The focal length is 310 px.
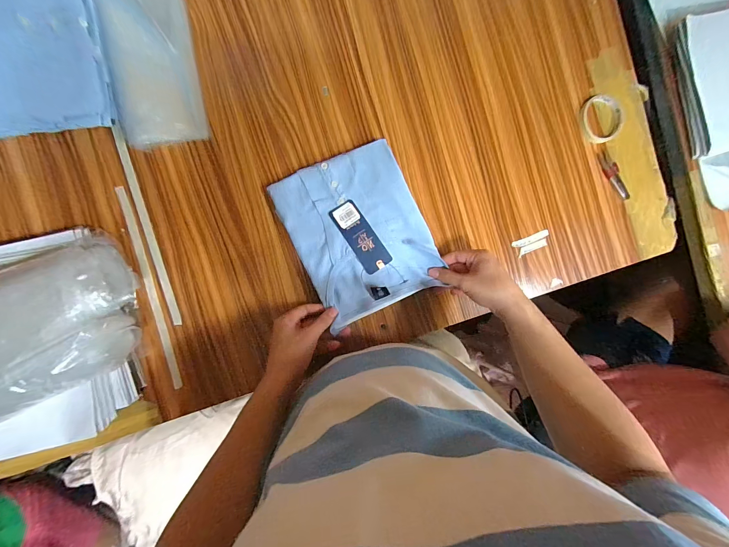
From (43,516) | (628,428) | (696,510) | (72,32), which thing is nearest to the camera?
(696,510)

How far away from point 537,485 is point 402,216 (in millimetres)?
384

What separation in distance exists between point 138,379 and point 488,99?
0.734 m

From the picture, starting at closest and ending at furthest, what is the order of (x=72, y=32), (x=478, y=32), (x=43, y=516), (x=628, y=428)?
(x=628, y=428) → (x=72, y=32) → (x=478, y=32) → (x=43, y=516)

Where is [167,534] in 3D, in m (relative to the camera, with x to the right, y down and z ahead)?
(-0.203, 0.269, 0.320)

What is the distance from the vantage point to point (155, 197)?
476 millimetres

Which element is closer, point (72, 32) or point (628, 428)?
point (628, 428)

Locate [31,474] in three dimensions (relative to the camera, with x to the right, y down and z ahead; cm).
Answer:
(-95.4, 57.6, 89.2)

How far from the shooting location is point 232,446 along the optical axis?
0.368 meters

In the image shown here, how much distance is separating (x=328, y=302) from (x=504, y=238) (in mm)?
337

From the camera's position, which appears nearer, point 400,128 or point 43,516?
point 400,128

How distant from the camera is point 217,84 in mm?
490

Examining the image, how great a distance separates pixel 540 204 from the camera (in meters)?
0.575

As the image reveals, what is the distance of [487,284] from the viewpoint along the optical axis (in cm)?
44.6

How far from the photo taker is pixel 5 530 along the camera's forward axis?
32.83 inches

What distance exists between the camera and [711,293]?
642 millimetres

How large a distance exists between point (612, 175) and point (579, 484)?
599 mm

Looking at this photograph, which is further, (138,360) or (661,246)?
(661,246)

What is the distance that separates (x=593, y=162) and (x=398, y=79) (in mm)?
396

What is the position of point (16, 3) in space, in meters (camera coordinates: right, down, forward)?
(-0.424, -0.329, 0.379)

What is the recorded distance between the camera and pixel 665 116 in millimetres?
629

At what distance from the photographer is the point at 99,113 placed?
0.441m

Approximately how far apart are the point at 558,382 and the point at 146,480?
2.581 feet
